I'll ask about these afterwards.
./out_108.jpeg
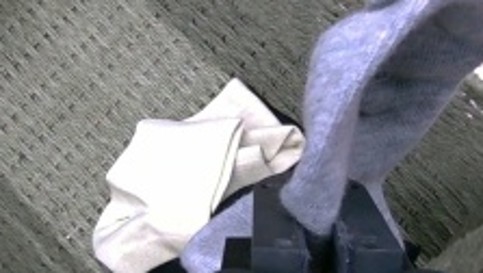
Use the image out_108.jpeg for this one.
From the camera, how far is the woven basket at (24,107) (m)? approx. 0.359 metres
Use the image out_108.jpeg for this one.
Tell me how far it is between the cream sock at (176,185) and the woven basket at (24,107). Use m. approx. 0.147 metres
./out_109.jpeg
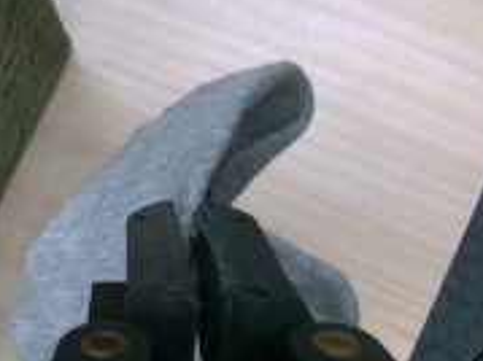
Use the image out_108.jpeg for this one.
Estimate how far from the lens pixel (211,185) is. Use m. approx. 0.282 metres
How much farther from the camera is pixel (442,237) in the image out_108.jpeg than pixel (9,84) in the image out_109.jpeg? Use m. 0.088 metres
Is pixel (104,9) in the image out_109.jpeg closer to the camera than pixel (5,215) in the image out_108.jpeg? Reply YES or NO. YES
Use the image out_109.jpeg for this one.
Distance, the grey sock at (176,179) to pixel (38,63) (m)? approx. 0.122 metres
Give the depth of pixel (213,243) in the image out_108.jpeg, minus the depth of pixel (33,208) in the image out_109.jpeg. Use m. -0.122 metres
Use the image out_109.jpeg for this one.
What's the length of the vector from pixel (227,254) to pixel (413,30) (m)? approx. 0.219 metres
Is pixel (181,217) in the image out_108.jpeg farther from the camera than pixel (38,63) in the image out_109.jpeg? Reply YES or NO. YES
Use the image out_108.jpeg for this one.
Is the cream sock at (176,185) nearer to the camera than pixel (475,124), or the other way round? pixel (475,124)
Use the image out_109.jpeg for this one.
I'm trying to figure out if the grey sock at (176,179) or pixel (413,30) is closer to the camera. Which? the grey sock at (176,179)
